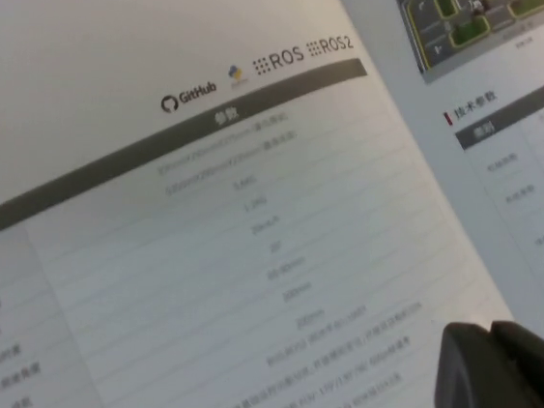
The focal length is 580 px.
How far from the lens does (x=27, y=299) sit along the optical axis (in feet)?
0.625

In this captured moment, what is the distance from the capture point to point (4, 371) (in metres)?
0.184

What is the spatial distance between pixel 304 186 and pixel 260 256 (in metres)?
0.032

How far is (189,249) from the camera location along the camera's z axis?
0.660ft

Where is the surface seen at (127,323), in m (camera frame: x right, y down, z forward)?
(-0.048, 0.040, 0.192)

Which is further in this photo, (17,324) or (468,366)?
(17,324)

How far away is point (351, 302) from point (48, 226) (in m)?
0.108

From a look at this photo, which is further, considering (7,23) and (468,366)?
(7,23)

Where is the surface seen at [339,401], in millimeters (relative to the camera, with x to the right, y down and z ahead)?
(23, 67, 198)

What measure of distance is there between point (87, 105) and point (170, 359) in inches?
3.68

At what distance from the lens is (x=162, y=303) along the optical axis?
196 millimetres

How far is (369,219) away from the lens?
0.219 m

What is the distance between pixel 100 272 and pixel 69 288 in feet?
0.037

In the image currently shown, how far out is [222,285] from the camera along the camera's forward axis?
200 mm

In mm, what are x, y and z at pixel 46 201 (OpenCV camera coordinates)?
(-77, -1, 198)

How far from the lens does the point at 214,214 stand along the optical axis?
8.10 inches

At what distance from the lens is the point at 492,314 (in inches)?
8.77

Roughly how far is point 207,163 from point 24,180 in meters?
0.062

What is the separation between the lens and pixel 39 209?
0.647ft

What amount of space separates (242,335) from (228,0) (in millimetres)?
128
